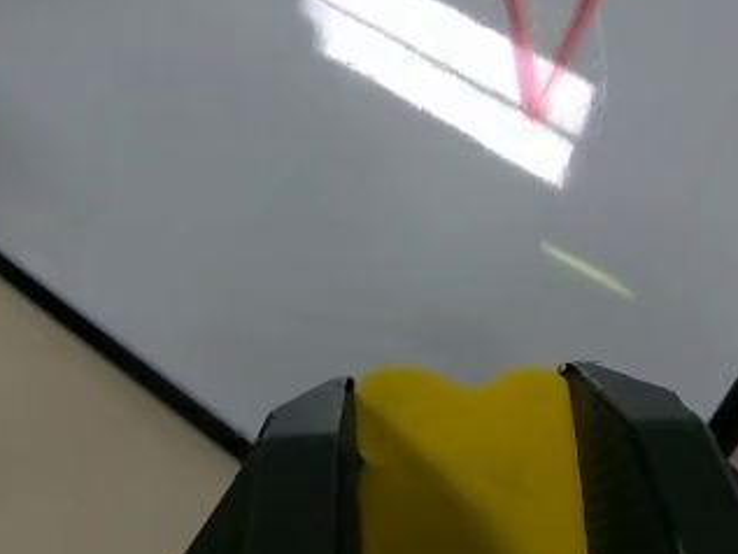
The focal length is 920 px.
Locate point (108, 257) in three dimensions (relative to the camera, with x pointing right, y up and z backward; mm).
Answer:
(-56, 4, -197)

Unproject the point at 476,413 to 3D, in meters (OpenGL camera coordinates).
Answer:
(0.011, -0.014, -0.097)

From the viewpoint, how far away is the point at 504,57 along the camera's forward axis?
0.552ft

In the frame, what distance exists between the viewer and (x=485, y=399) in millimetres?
98

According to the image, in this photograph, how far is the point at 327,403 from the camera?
0.094 m

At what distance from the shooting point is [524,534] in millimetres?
89

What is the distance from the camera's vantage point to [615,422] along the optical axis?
8.4 cm

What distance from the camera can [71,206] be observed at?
0.660ft

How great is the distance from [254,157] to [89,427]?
6.3 cm

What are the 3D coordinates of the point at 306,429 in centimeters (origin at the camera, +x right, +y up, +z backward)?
(-0.6, -1.4, -8.5)

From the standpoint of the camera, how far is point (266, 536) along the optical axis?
6.8 cm

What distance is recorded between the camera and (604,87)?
0.531 ft

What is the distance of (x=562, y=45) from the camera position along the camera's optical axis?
0.165m
